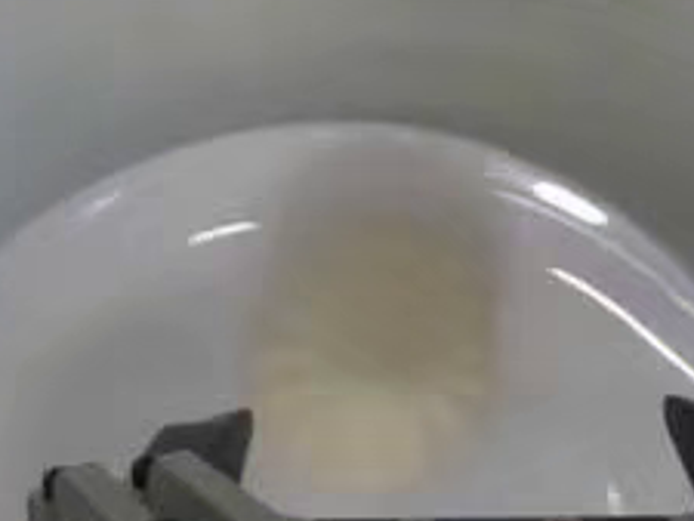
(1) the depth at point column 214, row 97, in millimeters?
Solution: 336 millimeters
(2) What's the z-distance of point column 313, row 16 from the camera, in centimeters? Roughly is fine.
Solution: 34 centimeters
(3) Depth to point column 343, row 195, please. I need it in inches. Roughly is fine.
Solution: 13 inches
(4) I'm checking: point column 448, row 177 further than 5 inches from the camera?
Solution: yes
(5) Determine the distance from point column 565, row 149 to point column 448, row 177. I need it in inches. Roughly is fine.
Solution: 2 inches
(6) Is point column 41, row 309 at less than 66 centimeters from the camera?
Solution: yes
